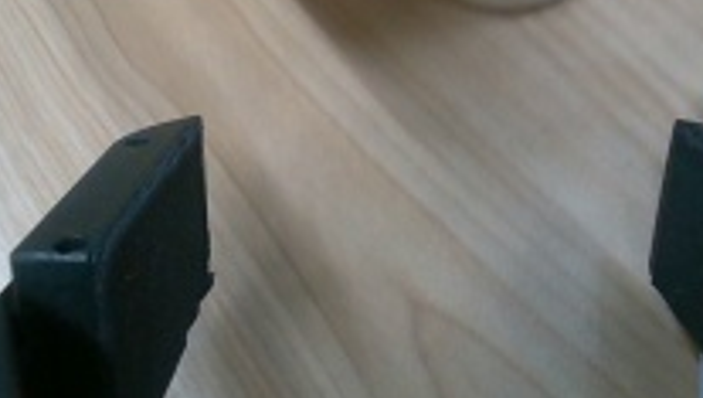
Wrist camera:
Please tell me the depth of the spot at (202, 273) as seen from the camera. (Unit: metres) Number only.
0.10
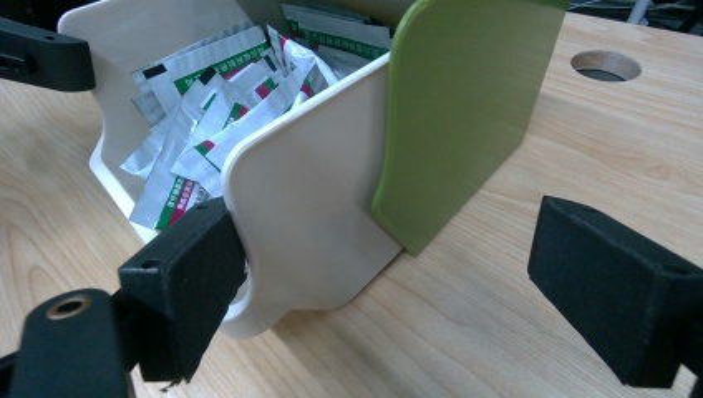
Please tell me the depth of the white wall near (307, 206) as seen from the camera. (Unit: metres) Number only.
0.10
